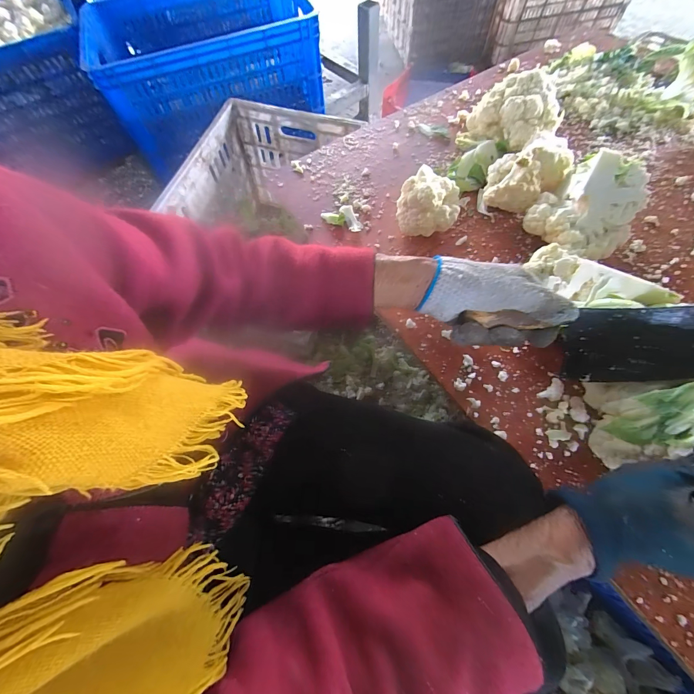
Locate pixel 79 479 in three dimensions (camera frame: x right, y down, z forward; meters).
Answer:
(-0.095, 0.047, 0.117)

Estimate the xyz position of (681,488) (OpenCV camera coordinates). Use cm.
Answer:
(23.8, 10.1, 23.4)

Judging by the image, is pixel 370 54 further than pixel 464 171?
Yes

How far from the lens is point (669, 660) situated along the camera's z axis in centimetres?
39.8

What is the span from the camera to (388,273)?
32.4cm

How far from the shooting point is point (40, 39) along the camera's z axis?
28.63 inches

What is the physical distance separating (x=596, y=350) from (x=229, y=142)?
33.03 inches

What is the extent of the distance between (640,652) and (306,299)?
1.964ft

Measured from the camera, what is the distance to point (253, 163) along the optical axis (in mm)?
875

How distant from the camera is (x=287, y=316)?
0.348 metres

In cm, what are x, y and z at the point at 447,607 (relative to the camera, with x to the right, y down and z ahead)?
(6.6, 17.3, 21.7)

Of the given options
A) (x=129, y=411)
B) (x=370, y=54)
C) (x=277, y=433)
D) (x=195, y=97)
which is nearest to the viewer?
(x=129, y=411)

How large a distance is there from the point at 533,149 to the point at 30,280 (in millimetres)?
559

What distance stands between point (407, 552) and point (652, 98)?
839mm

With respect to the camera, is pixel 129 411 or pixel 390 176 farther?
pixel 390 176

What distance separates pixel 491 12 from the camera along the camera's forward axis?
1.118 m

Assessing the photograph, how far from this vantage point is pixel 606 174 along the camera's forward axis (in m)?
0.406

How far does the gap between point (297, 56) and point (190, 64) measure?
0.232 metres

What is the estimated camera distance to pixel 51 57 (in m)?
0.746

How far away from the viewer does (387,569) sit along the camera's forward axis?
0.251m

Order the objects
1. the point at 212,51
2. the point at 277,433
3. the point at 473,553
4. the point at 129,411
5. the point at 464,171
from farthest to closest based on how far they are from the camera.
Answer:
1. the point at 212,51
2. the point at 464,171
3. the point at 277,433
4. the point at 473,553
5. the point at 129,411

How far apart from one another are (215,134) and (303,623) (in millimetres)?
859

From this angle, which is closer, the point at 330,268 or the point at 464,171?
the point at 330,268
